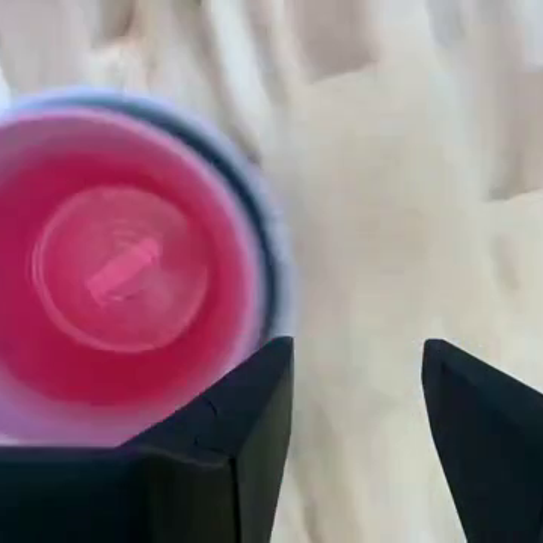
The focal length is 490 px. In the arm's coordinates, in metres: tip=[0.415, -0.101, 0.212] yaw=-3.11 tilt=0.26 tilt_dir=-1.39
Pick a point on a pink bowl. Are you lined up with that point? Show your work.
Pink bowl: pixel (74, 279)
Where the gripper would land: (341, 274)
Error right in the picture ≈ -0.144 m
Error up in the picture ≈ 0.003 m
Picture right, in the arm's axes = (cos(yaw), sin(yaw)) = (cos(-3.11), sin(-3.11)) = (-1.000, -0.032)
Picture up, in the arm's axes = (-sin(yaw), cos(yaw)) = (0.032, -1.000)
Move = error right × picture right + error up × picture up = -0.144 × (-1.000, -0.032) + 0.003 × (0.032, -1.000) = (0.144, 0.002) m
Target = tip + move = (0.415, -0.101) + (0.144, 0.002) = (0.559, -0.099) m
Length of the move = √(0.144² + 0.002²) = 0.144 m
Lined up (within 0.02 m)? 0.144 ≥ 0.02, so no
